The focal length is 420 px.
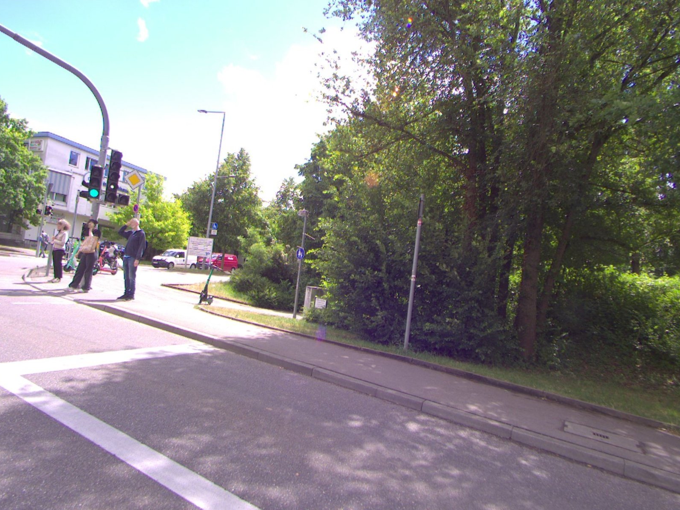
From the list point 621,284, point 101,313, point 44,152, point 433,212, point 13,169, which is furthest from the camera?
point 44,152

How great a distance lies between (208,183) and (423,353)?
22.1 m

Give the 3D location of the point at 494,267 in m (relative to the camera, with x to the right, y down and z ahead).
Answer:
(3.02, 0.24, 8.29)

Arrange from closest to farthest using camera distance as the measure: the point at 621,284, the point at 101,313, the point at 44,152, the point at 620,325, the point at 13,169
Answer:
1. the point at 101,313
2. the point at 620,325
3. the point at 621,284
4. the point at 13,169
5. the point at 44,152

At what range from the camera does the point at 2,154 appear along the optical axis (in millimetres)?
30708

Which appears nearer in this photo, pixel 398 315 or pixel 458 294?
pixel 458 294

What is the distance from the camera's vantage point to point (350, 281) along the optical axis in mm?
9488

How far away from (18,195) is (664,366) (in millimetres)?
38528

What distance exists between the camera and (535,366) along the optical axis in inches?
360

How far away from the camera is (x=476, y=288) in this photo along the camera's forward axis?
27.1 ft

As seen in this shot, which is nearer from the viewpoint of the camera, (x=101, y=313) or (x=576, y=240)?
(x=101, y=313)

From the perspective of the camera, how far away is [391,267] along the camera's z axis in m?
9.52

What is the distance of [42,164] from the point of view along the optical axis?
38.7 m

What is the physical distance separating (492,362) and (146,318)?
22.5 ft

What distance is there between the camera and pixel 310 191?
989 inches

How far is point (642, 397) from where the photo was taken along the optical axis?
291 inches

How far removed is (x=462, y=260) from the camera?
27.9 feet

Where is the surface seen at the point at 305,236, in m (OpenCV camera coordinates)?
(-2.06, -1.04, 25.04)

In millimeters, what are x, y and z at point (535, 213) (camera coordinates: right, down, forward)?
(4327, -894, 9454)

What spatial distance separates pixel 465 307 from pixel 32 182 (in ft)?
121

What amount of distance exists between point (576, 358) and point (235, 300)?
13.9m

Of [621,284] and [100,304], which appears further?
[621,284]

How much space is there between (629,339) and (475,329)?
15.1ft
